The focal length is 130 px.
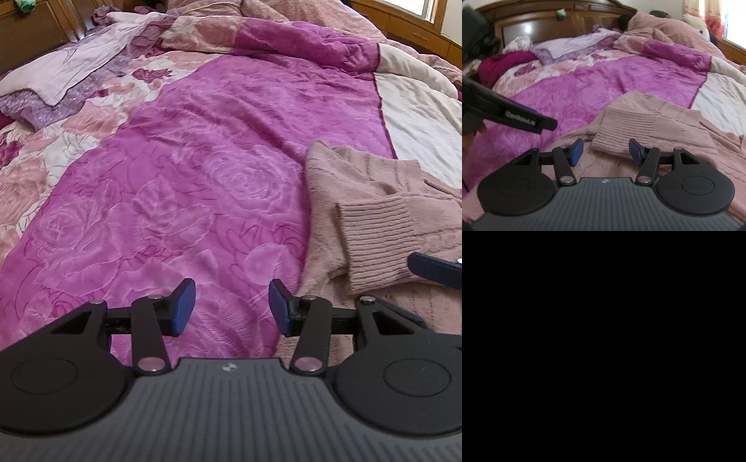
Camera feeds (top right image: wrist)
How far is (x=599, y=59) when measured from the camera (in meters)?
0.601

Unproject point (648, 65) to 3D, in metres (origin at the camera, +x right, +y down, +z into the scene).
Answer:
(0.193, -0.200, 0.556)

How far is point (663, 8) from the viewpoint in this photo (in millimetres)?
1927

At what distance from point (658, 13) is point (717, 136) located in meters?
2.615

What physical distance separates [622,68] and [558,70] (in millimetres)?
255

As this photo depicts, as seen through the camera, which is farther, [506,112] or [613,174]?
[613,174]

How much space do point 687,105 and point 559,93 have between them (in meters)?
0.350

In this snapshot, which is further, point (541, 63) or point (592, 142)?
point (541, 63)

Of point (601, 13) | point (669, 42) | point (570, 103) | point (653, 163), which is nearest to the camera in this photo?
point (653, 163)

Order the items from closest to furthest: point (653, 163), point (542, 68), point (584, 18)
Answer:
1. point (653, 163)
2. point (542, 68)
3. point (584, 18)

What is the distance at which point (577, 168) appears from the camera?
171 mm

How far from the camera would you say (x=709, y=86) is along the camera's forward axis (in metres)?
0.410

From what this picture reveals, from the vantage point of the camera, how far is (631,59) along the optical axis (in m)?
0.632

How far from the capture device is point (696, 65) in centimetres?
53.7

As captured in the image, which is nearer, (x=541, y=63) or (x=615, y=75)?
(x=615, y=75)

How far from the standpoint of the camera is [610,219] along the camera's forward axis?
0.034 meters

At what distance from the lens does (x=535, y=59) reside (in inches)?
21.79

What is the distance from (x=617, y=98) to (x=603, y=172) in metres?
0.141

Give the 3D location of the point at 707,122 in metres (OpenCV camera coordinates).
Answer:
(0.241, 0.031, 0.245)

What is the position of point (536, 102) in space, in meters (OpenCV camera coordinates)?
(-0.175, -0.018, 0.297)

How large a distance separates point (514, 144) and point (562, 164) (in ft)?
0.582

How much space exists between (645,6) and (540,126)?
8.696ft

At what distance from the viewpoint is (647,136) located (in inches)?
7.10
